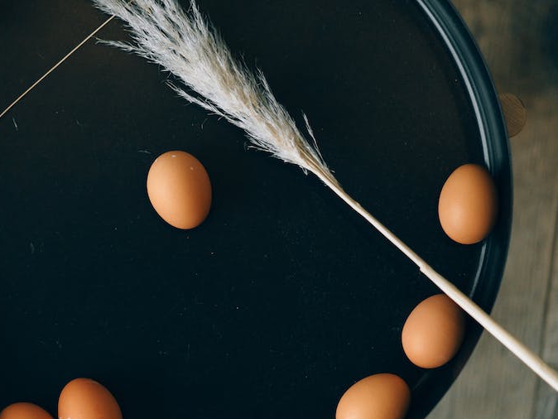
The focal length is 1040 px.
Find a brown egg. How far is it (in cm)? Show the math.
Location: (468, 204)
Edge pixels: (464, 243), (473, 164)
Apparent size = √((473 − 464)² + (243 − 164)²) = 80 px
Actual size ≈ 5.6 cm
Distance from the camera = focal length × actual size ÷ apparent size = 1040 × 5.6 ÷ 80 = 72.8 cm
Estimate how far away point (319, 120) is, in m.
0.746
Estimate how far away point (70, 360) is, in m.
0.743
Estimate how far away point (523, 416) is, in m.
0.884
